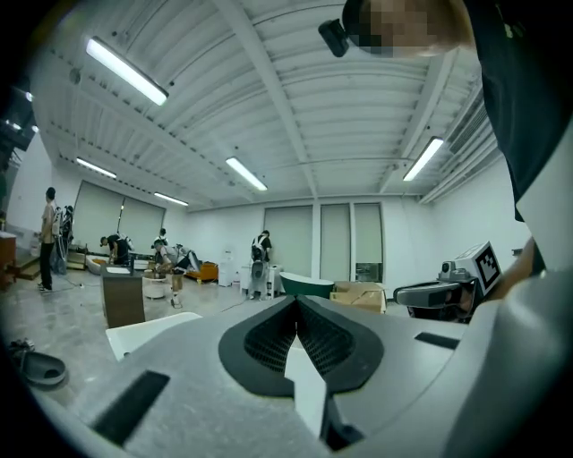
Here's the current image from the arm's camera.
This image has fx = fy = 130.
what depth is the surface at <281, 249> at
(Unit: feet)
about 12.4 feet

If I'm looking through this camera, how far away is the surface at <313, 175> (feet)?
about 9.5 feet

Depth reading at the surface at <259, 158> (feet)?
about 7.7 feet

